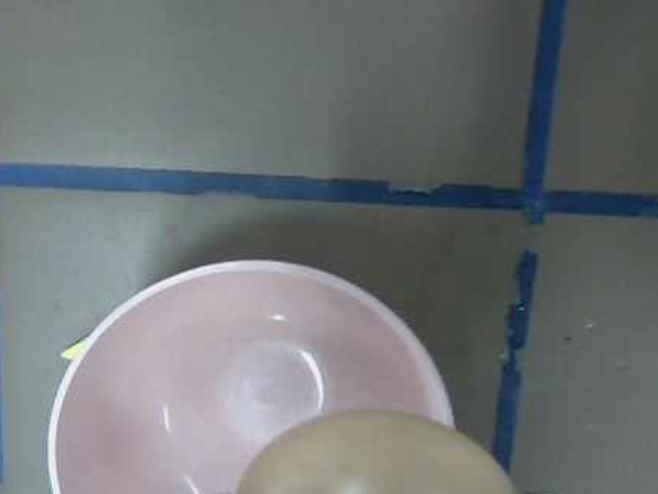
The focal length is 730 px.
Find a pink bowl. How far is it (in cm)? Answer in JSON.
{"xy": [227, 353], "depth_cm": 32.0}
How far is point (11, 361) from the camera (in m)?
0.328
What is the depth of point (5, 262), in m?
0.319
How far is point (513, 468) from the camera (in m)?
0.341
